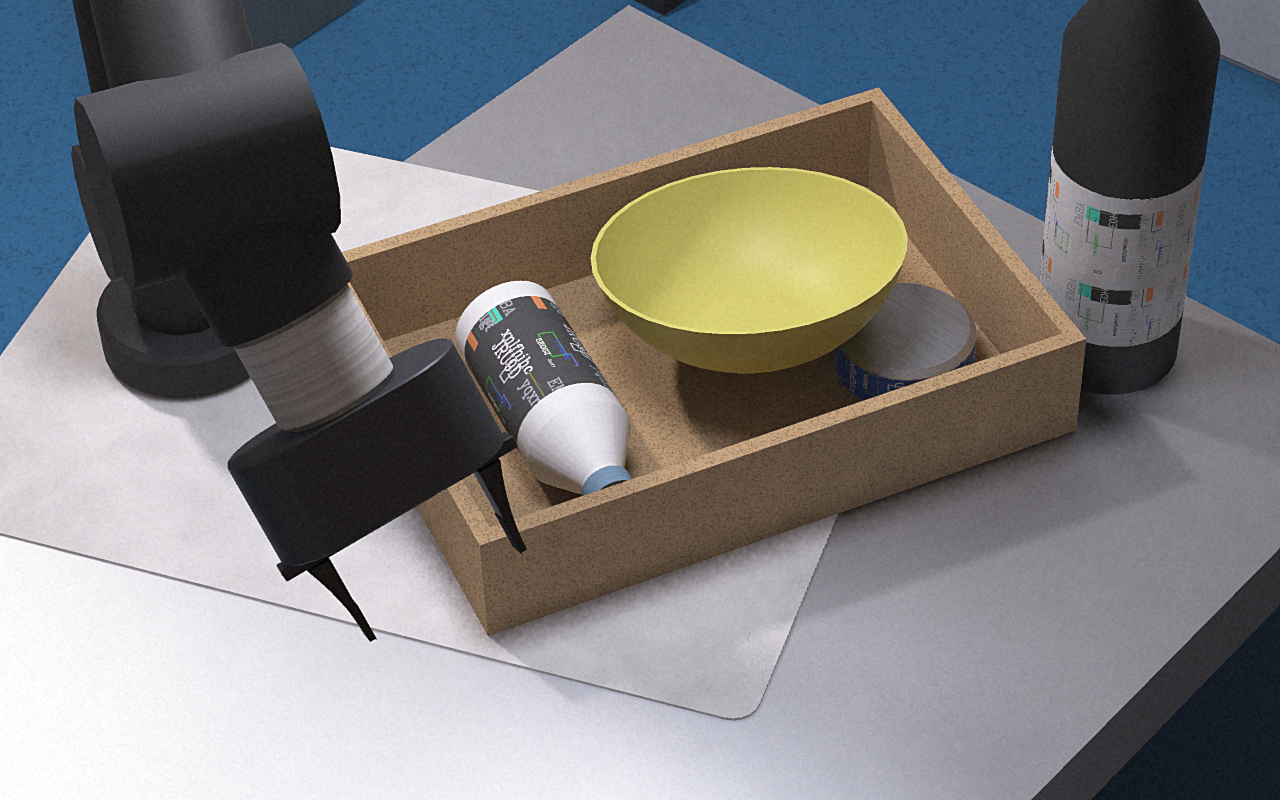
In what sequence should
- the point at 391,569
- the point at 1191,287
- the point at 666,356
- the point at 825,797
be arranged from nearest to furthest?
the point at 825,797 < the point at 391,569 < the point at 666,356 < the point at 1191,287

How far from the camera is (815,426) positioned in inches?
65.83

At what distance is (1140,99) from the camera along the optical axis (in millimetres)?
1636

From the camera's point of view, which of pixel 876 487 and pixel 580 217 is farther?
pixel 580 217

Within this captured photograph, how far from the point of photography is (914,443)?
1714 millimetres

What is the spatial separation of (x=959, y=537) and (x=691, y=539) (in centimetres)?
15.8

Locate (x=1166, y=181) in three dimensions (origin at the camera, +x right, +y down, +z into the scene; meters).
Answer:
(0.299, -0.124, 1.681)

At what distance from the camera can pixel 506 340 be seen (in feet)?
5.72

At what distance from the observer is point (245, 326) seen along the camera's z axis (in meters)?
1.24

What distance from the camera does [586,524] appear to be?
1.64 meters

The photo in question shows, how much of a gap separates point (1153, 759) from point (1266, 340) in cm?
53.3

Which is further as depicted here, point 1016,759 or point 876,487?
point 876,487

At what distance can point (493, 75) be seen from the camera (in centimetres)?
333.1

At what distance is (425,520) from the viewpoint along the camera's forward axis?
1727 mm

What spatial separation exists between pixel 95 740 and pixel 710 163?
0.53 metres

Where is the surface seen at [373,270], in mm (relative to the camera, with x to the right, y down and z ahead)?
(-162, -79, 1795)

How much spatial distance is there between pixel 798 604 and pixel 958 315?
8.91 inches
